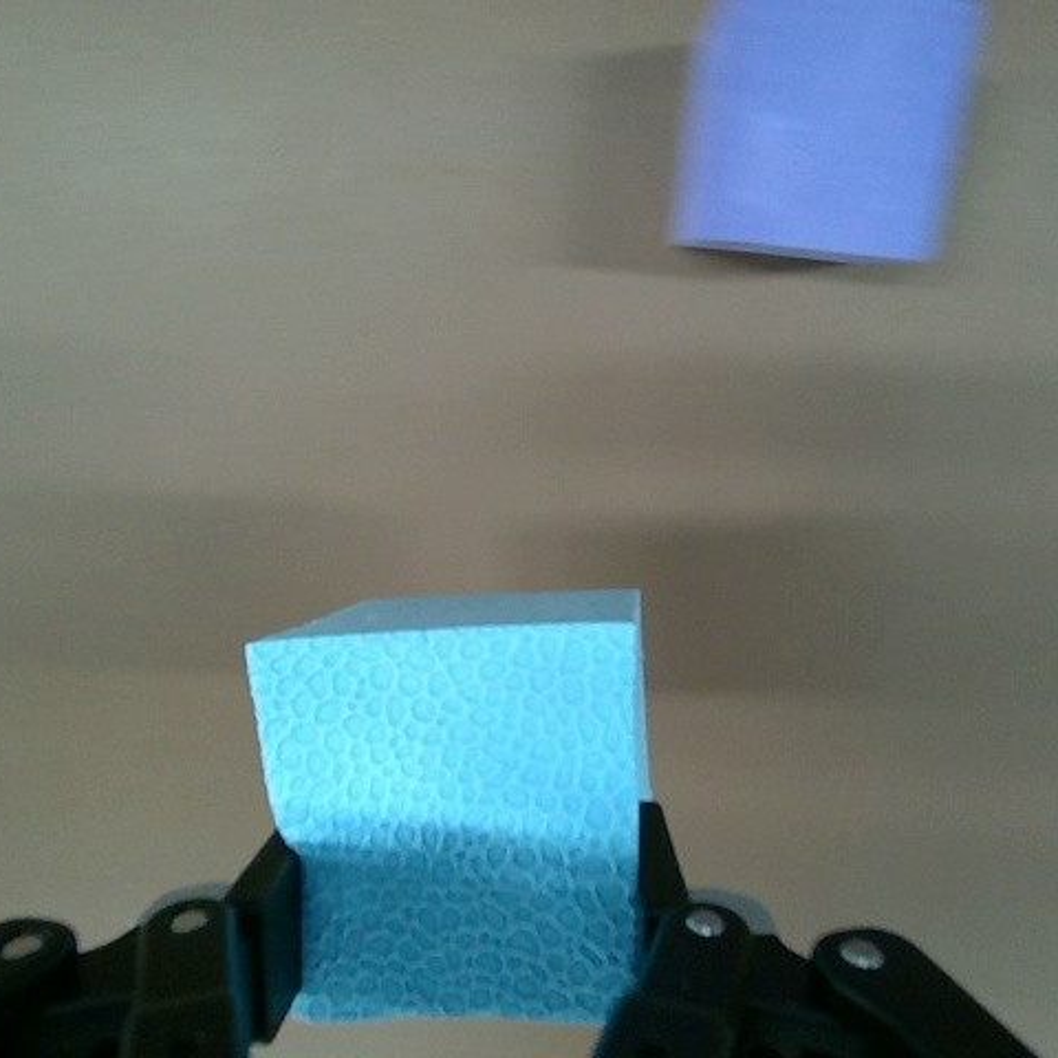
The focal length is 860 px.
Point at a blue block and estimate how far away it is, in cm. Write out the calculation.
Position in the image: (452, 743)
Edges: (276, 820), (637, 804)
Size in pixels = sqrt((637 - 276)**2 + (820 - 804)**2) = 361 px
Actual size ~ 5.4 cm
Depth = focal length * actual size / size in pixels = 860 * 5.4 / 361 = 12.9 cm
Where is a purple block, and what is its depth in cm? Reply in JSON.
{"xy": [829, 104], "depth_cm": 22.0}
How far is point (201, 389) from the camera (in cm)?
29.6
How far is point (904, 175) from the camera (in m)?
0.224
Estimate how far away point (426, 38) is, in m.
0.263
